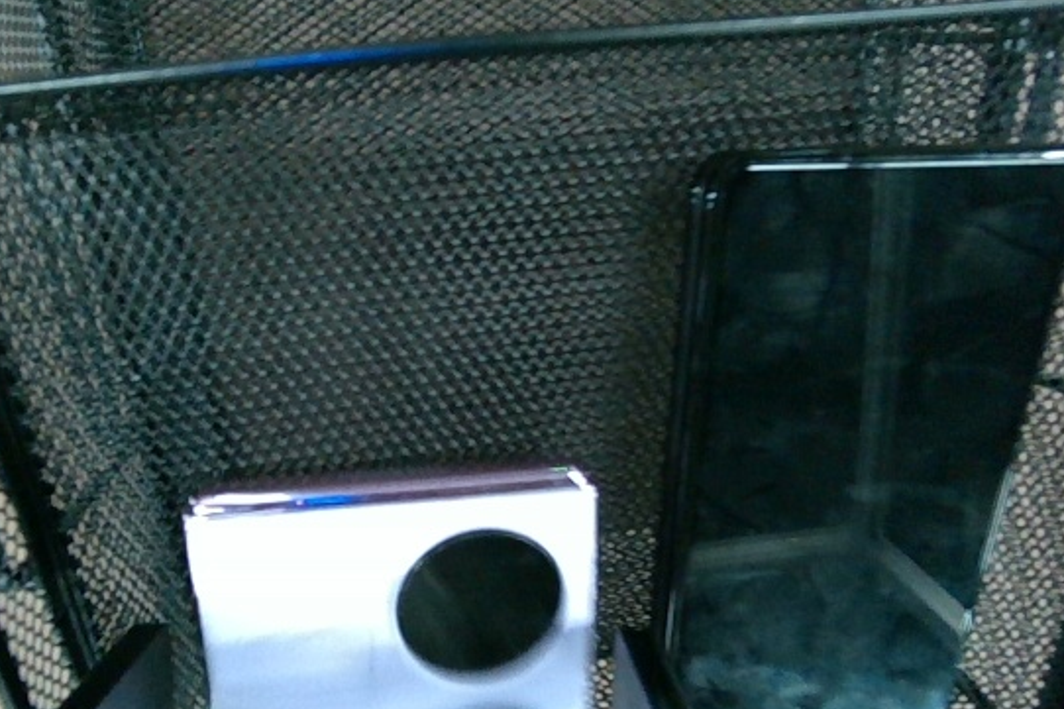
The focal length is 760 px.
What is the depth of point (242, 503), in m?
0.144
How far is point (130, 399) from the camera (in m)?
0.208
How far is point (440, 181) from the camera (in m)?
0.258
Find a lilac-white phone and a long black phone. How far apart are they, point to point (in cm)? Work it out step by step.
Lilac-white phone: at (391, 653), depth ≈ 15.5 cm
Long black phone: at (858, 468), depth ≈ 15.1 cm
Offset across the image ≈ 10.1 cm
Depth offset = 15.5 - 15.1 = 0.4 cm
Distance = √(offset across the image² + depth offset²) = √(10.1² + 0.4²) = 10.1 cm
